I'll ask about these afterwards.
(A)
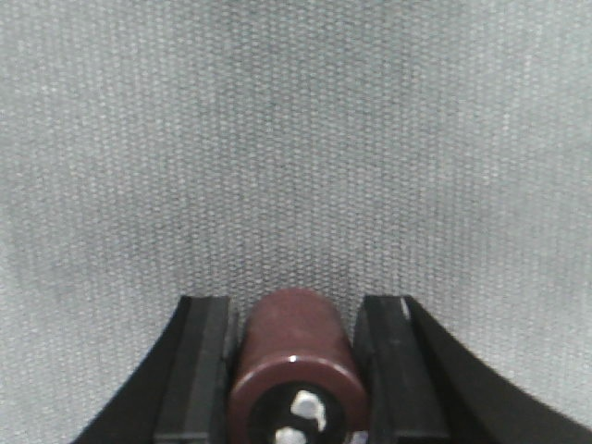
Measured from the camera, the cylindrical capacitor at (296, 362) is 9 cm away.
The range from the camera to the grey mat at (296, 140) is 13 cm.
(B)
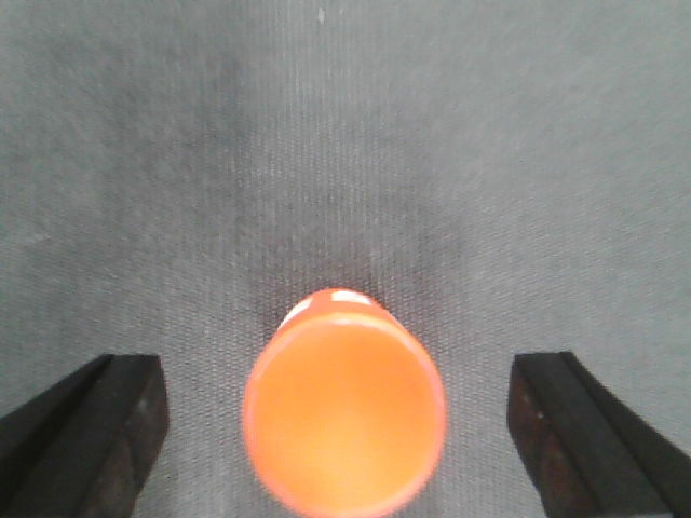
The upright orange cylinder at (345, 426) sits 12 cm from the camera.
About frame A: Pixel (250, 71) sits 12 cm from the camera.
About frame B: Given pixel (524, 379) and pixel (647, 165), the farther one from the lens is pixel (647, 165).
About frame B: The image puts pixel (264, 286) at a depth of 19 cm.
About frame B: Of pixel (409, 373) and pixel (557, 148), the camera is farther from pixel (557, 148).
